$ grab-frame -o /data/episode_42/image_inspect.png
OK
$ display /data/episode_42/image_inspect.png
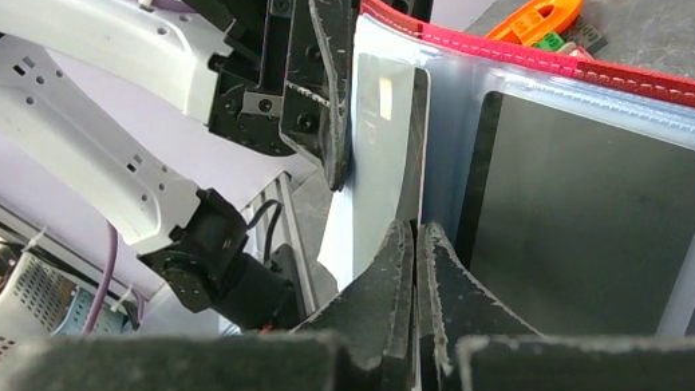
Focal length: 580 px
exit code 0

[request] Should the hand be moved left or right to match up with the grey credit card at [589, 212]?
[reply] right
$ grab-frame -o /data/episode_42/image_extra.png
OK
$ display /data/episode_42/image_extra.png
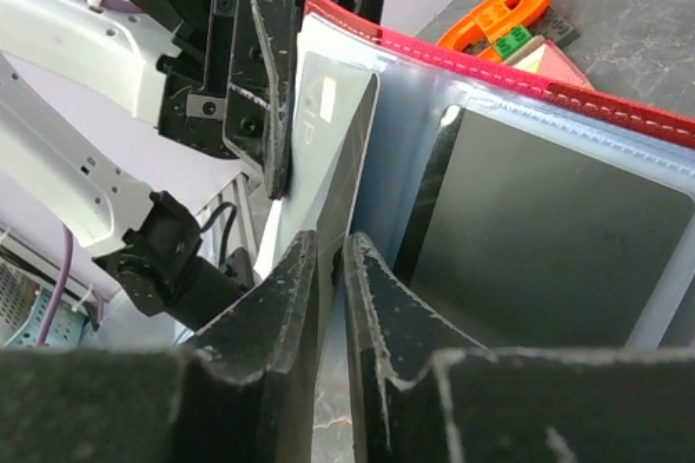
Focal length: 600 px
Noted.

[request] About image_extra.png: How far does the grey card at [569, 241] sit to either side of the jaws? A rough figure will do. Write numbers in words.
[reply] right by five centimetres
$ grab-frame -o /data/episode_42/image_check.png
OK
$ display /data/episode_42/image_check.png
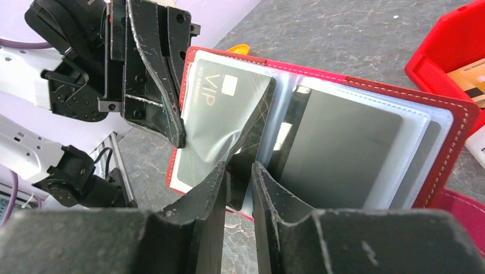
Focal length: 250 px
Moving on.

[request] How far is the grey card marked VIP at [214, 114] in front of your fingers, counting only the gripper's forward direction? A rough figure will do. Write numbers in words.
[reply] three centimetres
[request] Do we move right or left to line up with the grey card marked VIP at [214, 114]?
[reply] left
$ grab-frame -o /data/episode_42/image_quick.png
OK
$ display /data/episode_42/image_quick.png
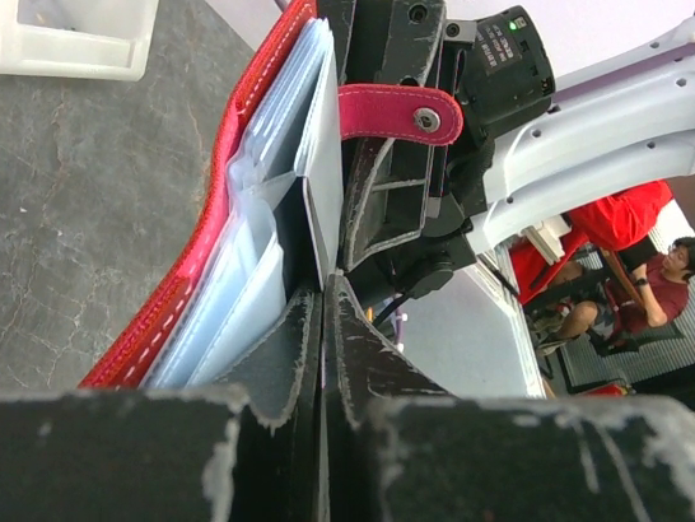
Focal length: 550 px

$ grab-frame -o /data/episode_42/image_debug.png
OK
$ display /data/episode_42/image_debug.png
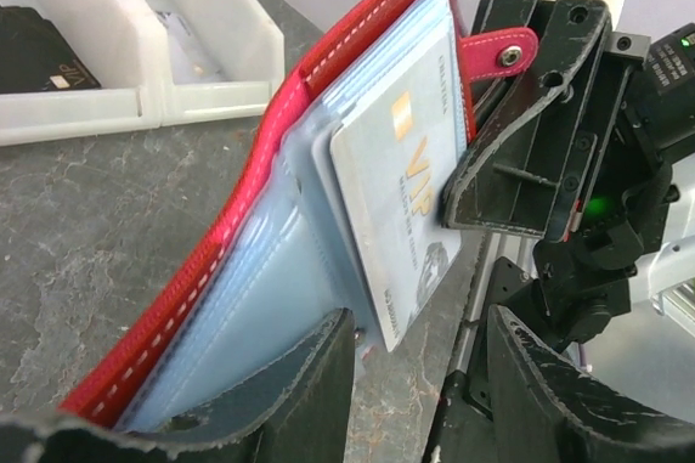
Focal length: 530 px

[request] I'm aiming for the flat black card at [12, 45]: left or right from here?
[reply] left
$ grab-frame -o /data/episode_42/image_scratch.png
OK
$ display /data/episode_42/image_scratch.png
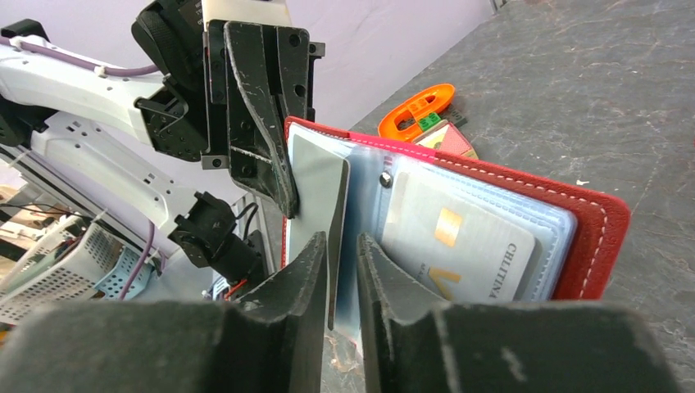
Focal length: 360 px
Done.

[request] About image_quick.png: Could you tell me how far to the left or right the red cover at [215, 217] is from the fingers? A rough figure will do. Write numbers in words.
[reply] left by two centimetres
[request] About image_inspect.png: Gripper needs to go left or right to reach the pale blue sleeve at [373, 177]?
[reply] left
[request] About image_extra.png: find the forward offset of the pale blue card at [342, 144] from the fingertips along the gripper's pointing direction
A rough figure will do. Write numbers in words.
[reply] two centimetres
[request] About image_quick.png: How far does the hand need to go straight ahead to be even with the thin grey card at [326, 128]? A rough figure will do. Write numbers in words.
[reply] two centimetres
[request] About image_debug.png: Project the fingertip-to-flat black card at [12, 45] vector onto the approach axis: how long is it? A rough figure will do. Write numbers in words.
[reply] twenty-seven centimetres
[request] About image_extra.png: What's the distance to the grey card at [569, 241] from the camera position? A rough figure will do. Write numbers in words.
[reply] twelve centimetres
